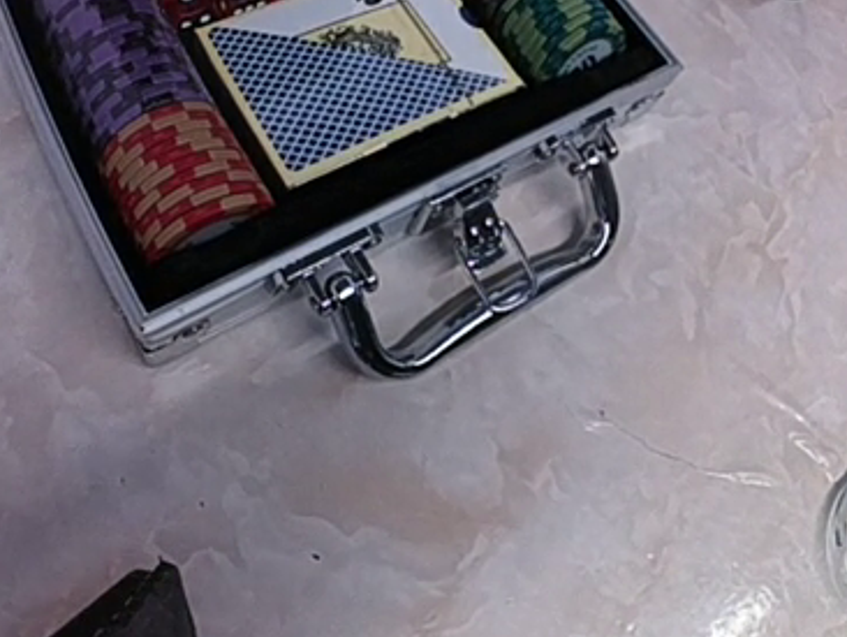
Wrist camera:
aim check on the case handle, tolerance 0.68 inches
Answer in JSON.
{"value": false}
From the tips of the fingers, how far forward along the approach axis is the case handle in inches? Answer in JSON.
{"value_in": 6.1}
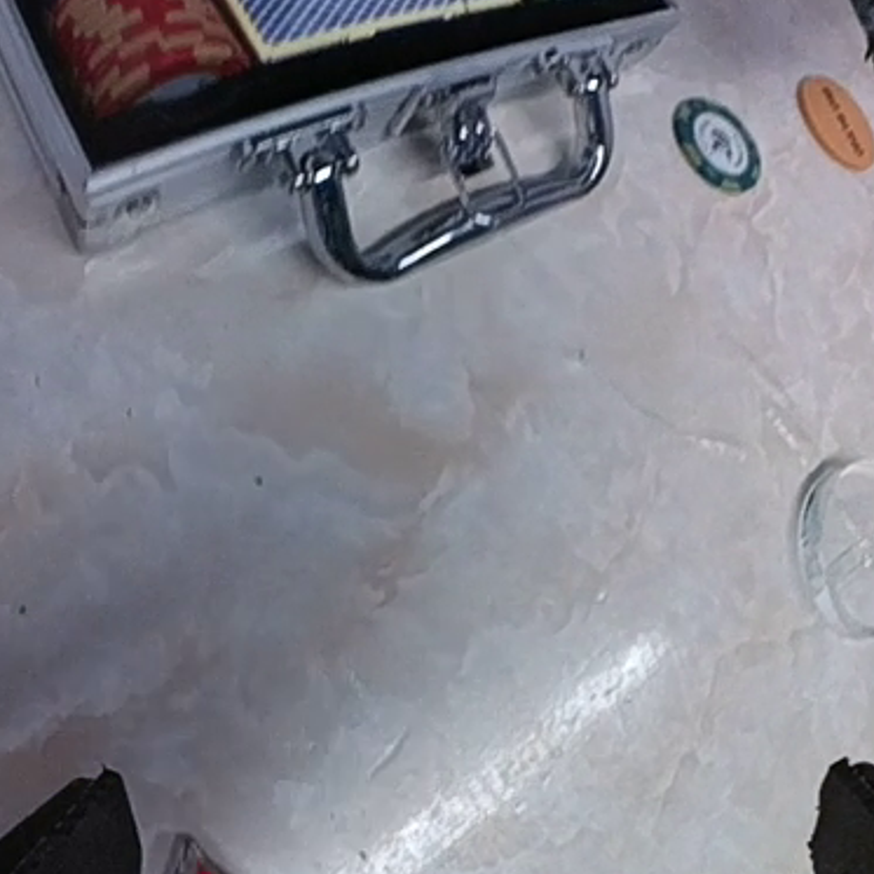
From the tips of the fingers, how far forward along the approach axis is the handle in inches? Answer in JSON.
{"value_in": 6.3}
